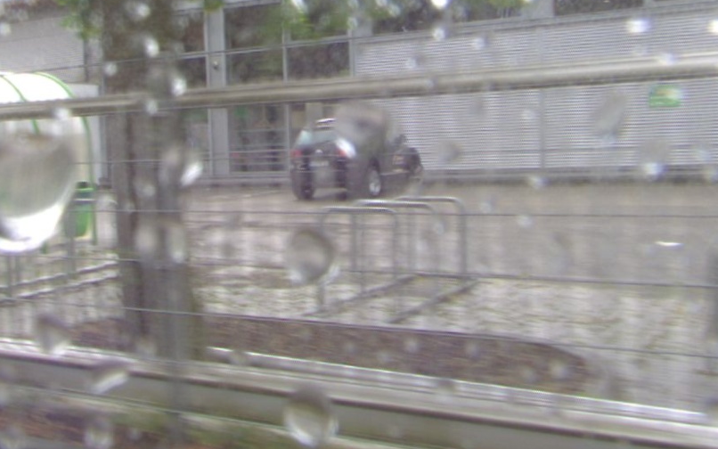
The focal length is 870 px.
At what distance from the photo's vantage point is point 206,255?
11.8 feet

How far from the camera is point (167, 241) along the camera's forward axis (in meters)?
3.49

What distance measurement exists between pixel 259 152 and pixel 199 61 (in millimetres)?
434

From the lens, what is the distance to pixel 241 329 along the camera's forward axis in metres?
6.16

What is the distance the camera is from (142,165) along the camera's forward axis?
3.94m

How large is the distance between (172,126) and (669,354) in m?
4.06

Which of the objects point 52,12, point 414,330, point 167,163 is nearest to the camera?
point 167,163

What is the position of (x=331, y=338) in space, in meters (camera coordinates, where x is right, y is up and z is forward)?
(-0.19, -0.72, 5.82)

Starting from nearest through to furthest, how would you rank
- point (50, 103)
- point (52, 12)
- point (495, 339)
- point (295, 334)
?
point (50, 103) < point (495, 339) < point (295, 334) < point (52, 12)

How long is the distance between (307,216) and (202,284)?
72cm

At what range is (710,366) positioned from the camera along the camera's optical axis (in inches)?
230

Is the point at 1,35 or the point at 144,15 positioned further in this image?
the point at 1,35

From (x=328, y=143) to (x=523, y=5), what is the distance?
2719mm

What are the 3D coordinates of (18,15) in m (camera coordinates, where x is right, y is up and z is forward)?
(-12.57, 7.41, 30.78)

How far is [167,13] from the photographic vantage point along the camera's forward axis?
4.24 m

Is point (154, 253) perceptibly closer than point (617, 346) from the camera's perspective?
Yes

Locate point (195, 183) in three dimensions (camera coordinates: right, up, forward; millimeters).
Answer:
(-674, 161, 3537)

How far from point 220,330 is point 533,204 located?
3754 mm

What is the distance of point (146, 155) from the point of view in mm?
3871

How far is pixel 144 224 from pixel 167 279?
72 cm

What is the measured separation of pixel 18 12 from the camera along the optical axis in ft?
101

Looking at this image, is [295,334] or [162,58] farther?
[295,334]

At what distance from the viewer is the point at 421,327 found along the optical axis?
6.95 m
